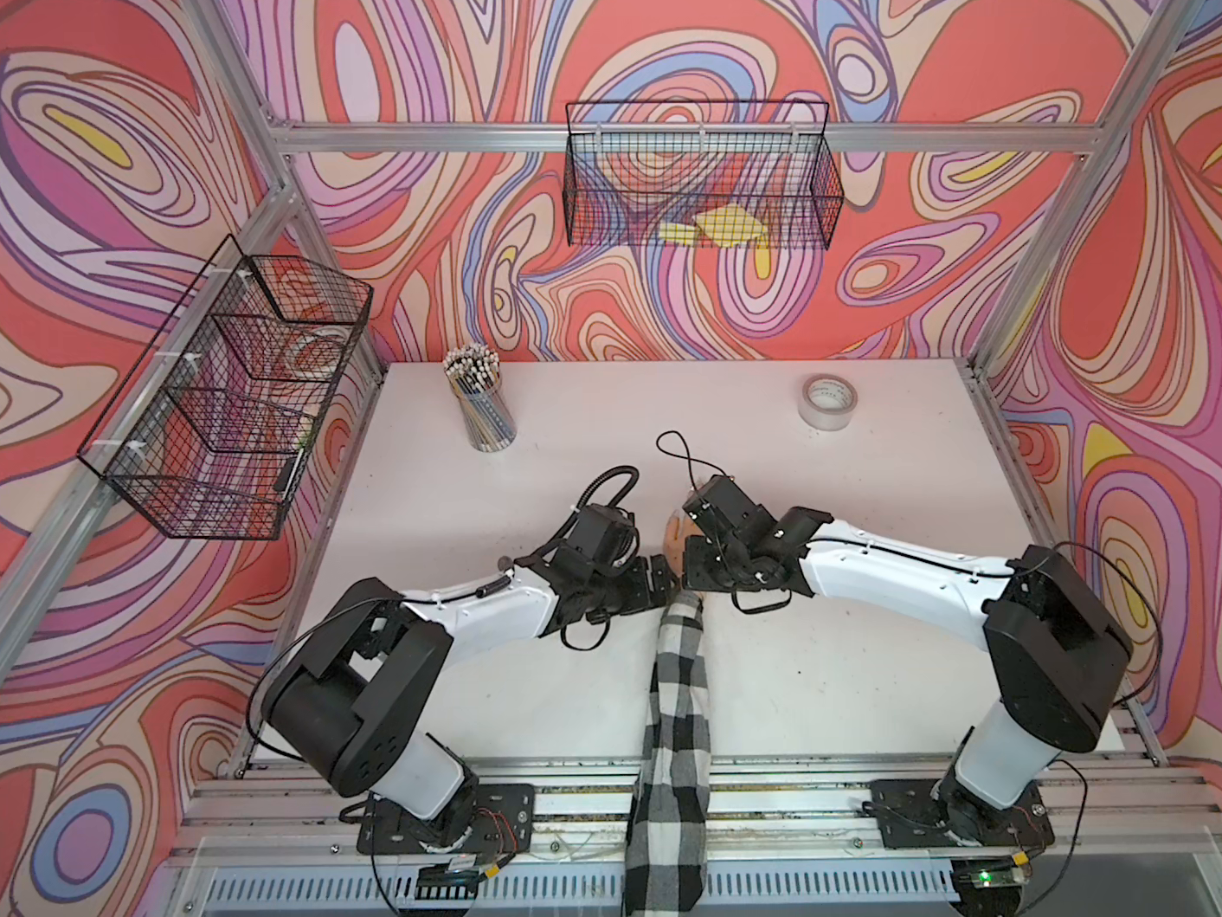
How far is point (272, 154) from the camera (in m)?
0.905
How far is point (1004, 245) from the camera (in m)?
1.085
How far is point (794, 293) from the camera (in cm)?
116.4
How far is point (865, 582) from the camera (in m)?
0.563
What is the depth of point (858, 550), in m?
0.578
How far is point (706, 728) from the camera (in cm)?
79.3
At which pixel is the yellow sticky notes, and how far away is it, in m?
(731, 226), 0.931 m
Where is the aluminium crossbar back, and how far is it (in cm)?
(284, 137), 89.5 cm
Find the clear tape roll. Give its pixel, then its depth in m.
(827, 402), 1.162 m
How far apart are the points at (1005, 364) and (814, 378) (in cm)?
38.2
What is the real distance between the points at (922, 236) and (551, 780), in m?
0.995
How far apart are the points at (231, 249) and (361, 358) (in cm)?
39.8
